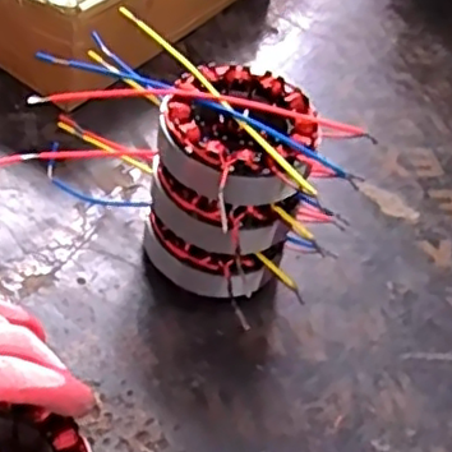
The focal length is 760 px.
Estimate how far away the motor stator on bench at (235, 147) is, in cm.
42.8
